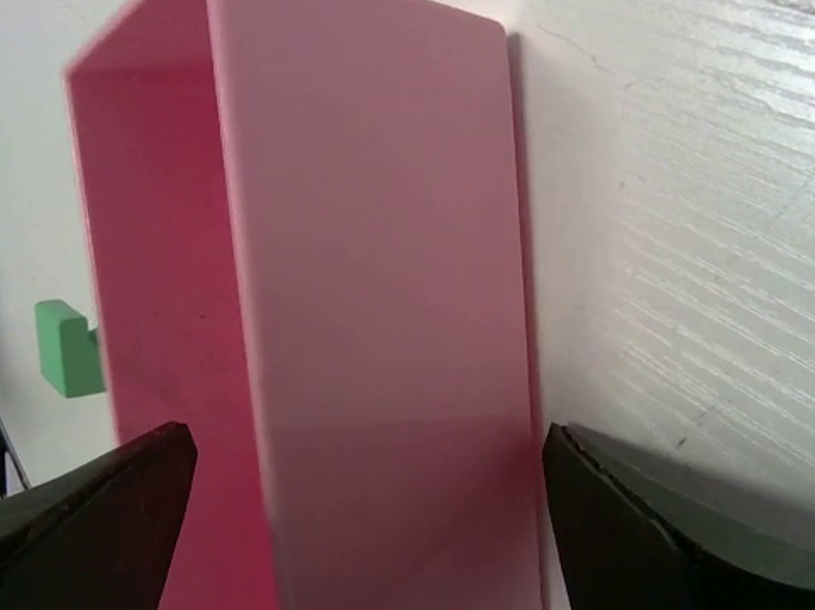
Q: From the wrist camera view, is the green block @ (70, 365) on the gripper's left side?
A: Yes
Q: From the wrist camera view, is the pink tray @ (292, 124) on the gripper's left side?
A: Yes
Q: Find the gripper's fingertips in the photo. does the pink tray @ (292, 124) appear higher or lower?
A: In the photo, the pink tray @ (292, 124) appears higher than the gripper's fingertips.
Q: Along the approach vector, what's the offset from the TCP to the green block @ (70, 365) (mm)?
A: Roughly 65 millimeters.
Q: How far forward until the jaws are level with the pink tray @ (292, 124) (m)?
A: That'd be 0.014 meters.
